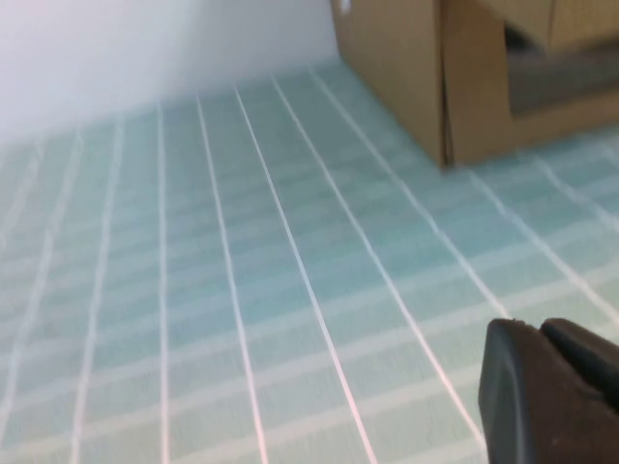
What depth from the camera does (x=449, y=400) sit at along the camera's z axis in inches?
11.01

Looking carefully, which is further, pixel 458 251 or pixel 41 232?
pixel 41 232

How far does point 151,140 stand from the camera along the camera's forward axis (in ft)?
2.001

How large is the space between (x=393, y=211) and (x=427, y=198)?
2.7 centimetres

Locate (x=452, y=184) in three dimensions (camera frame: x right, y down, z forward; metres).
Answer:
(0.109, -0.041, 0.430)

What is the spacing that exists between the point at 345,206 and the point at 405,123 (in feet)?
0.373

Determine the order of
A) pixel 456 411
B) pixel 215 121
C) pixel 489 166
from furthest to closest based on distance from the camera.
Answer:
pixel 215 121, pixel 489 166, pixel 456 411

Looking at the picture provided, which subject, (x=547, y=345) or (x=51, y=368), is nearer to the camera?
(x=547, y=345)

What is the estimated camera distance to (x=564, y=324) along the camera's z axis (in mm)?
110

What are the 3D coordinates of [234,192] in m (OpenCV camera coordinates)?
(-0.057, -0.039, 0.487)

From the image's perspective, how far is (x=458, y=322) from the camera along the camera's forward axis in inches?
12.54

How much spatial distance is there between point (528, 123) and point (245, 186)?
0.225m

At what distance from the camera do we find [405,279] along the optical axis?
355 mm

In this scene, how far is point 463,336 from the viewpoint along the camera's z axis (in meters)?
0.309

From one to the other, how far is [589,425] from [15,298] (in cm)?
42.3

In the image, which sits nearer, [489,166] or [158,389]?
[158,389]

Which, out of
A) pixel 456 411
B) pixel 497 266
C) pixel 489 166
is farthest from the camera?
pixel 489 166

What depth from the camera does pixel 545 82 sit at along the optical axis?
1.380 feet

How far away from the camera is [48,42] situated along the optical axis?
62.7 centimetres

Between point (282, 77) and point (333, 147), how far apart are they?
0.203 m

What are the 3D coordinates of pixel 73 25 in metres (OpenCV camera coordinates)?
(-0.243, -0.226, 0.624)

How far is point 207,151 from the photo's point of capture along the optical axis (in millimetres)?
563

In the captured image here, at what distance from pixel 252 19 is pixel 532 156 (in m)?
0.366
